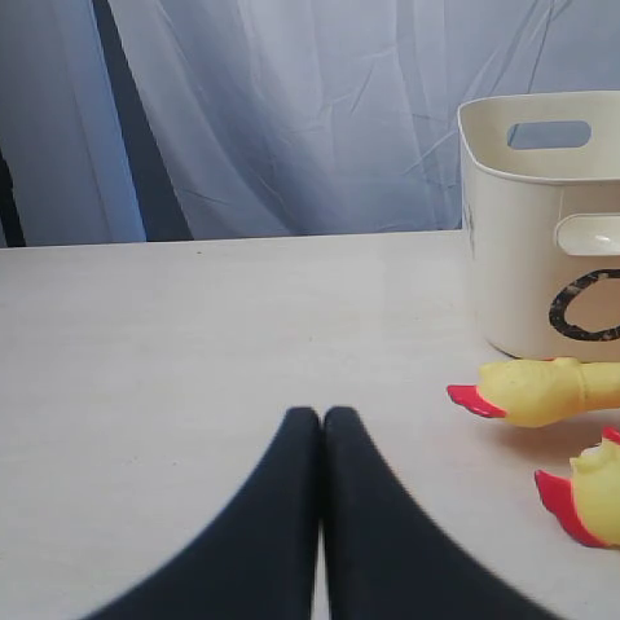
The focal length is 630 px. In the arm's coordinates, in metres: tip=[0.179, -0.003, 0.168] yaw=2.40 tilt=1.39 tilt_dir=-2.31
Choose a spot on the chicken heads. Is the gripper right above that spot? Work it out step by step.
Chicken heads: pixel (552, 388)
Going straight down, the gripper lands: below the image
Gap right in the image ≈ 0.124 m
Gap up in the image ≈ 0.191 m
Image right, in the arm's axes = (cos(yaw), sin(yaw)) = (cos(2.40), sin(2.40)) = (-0.737, 0.675)
Image up, in the arm's axes = (-sin(yaw), cos(yaw)) = (-0.675, -0.737)
Move = gap right × image right + gap up × image up = 0.124 × (-0.737, 0.675) + 0.191 × (-0.675, -0.737) = (-0.220, -0.057) m
Goal = tip + move = (0.179, -0.003) + (-0.220, -0.057) = (-0.041, -0.060) m
Distance to move = √((-0.220)² + (-0.057)²) = 0.227 m
Lined up (within 0.02 m)? 0.227 ≥ 0.02, so no
